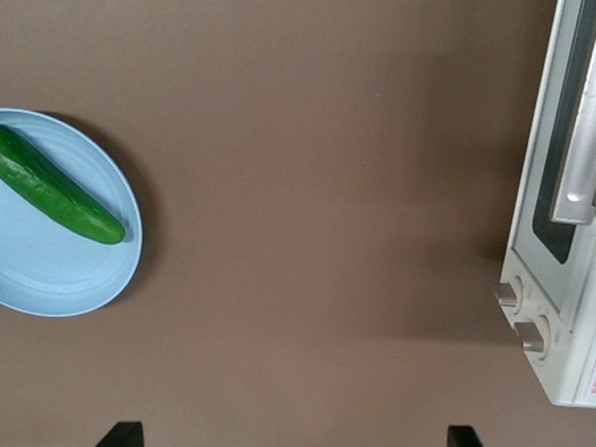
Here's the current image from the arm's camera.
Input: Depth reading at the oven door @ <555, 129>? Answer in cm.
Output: Roughly 42.5 cm
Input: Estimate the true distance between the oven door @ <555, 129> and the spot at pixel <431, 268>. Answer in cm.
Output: Roughly 19.8 cm
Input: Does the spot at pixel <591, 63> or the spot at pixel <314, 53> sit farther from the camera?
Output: The spot at pixel <314, 53>
